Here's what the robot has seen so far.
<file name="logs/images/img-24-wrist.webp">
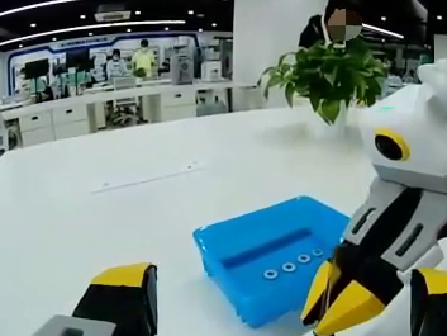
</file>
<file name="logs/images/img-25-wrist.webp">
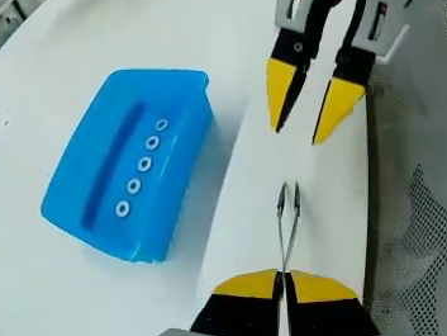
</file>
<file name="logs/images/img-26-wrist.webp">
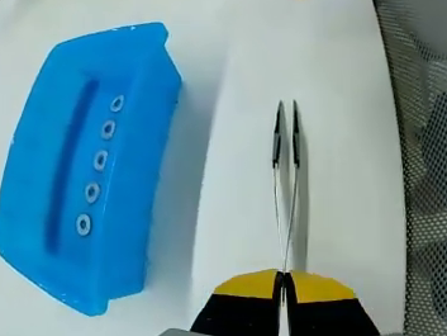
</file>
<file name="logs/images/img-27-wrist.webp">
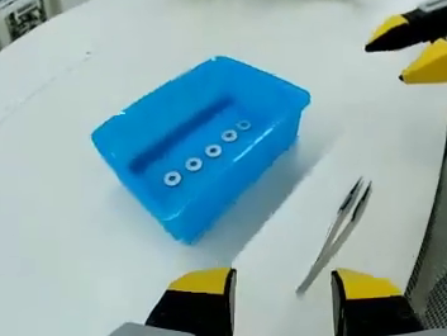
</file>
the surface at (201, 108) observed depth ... 28.7 centimetres
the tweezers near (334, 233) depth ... 19.5 centimetres
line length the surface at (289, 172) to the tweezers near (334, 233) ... 7.0 centimetres
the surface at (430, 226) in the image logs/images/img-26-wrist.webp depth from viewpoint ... 13.5 centimetres
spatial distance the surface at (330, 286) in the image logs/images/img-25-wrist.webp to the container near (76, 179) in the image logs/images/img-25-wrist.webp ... 23.6 centimetres
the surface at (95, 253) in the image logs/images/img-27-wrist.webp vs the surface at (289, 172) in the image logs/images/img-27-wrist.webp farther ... the surface at (289, 172) in the image logs/images/img-27-wrist.webp
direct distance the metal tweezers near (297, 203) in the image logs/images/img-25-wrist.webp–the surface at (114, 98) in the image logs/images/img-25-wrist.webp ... 21.2 centimetres
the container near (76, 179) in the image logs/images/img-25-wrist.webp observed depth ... 23.3 centimetres
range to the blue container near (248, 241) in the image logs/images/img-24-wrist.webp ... 32.4 centimetres
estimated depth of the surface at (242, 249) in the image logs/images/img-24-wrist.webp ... 32.1 centimetres
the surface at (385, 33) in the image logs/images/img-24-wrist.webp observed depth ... 354.6 centimetres
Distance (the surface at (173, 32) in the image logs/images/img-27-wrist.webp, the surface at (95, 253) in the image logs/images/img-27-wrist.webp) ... 41.3 centimetres
